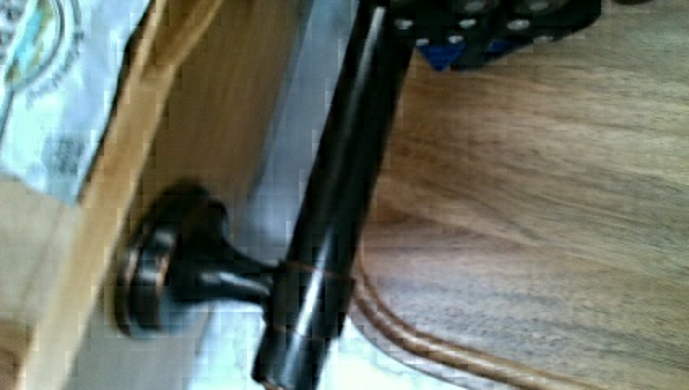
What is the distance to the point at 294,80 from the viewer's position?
0.243 metres

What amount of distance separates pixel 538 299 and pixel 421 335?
5.1cm

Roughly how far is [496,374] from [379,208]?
0.083m

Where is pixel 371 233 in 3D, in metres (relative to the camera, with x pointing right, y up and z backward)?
(0.008, -0.019, -0.220)

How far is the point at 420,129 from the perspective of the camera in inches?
8.85

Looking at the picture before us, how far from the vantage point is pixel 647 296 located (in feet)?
0.676

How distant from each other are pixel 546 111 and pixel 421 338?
0.371 ft

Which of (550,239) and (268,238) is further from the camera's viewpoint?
(268,238)

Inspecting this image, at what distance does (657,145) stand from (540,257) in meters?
0.070

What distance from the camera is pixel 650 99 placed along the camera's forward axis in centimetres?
21.9

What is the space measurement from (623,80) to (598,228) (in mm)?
67

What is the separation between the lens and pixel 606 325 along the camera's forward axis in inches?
8.09

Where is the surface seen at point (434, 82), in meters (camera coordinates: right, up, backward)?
(0.037, 0.049, -0.228)

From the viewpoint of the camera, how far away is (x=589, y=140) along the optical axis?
0.716ft

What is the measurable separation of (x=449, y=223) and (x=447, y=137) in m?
0.038

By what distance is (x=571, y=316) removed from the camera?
0.207m

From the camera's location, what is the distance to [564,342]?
206 millimetres

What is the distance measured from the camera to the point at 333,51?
241 millimetres

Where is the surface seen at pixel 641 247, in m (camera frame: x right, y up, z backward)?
(0.120, -0.024, -0.209)
